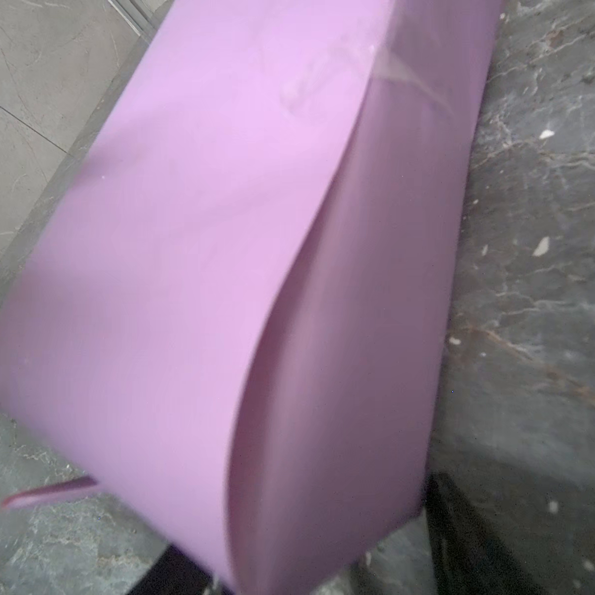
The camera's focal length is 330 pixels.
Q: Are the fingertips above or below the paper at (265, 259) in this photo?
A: The fingertips appear below the paper at (265, 259) in the photo.
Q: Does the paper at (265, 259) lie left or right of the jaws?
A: Hmm, left.
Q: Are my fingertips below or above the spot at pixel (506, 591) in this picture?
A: In the picture, the fingertips are above the spot at pixel (506, 591).
